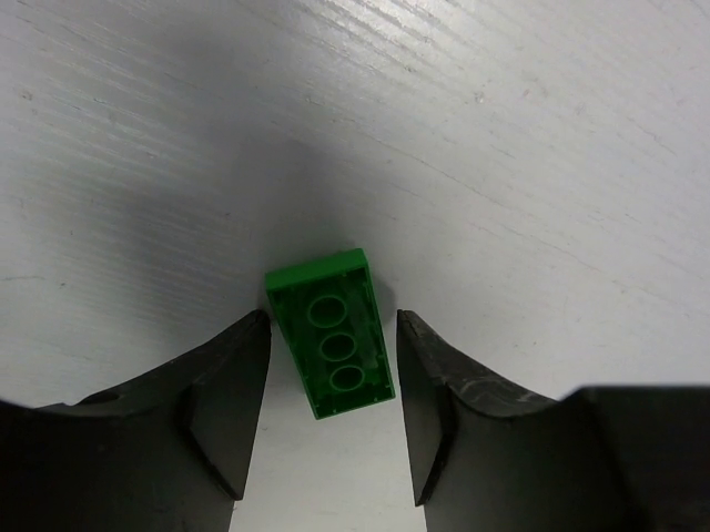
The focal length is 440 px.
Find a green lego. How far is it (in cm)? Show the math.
Pixel: (331, 333)
Endpoints: (289, 347), (380, 322)
Size in the image = sqrt((380 - 289)**2 + (347 - 322)**2) = 94 px
True size ~ 3.2 cm
Distance = focal length * true size / size in the image = 440 * 3.2 / 94 = 15.0 cm
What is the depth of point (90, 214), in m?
0.120
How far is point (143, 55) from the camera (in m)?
0.102
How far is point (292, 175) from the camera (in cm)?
12.4
